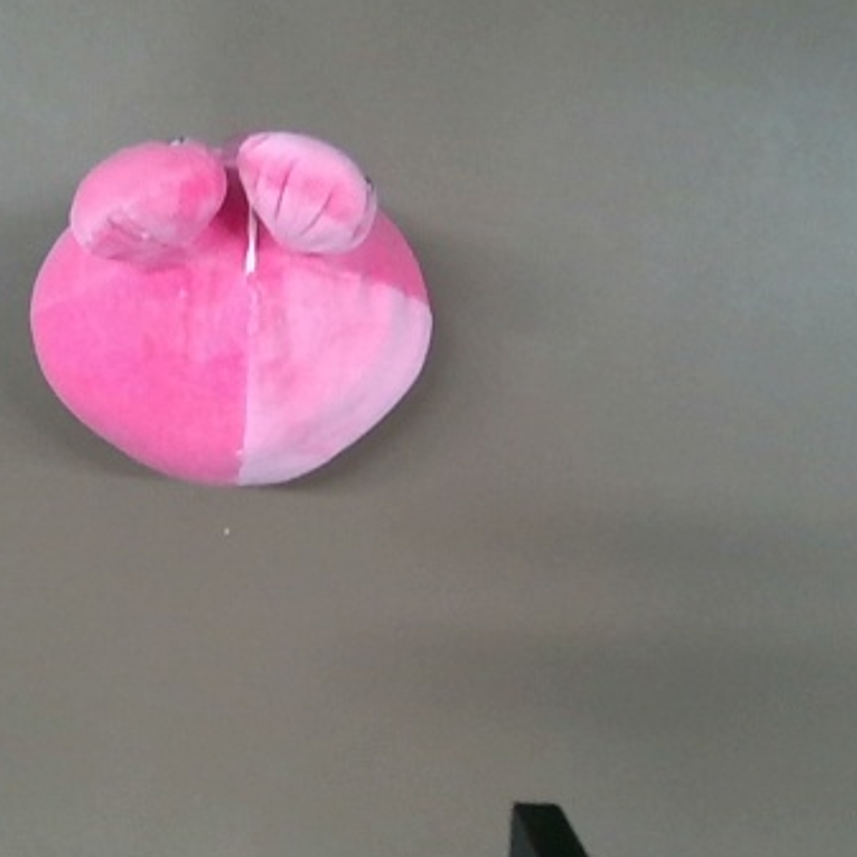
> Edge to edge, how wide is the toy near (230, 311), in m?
0.183m or so.
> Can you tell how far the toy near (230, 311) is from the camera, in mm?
Depth: 398mm.
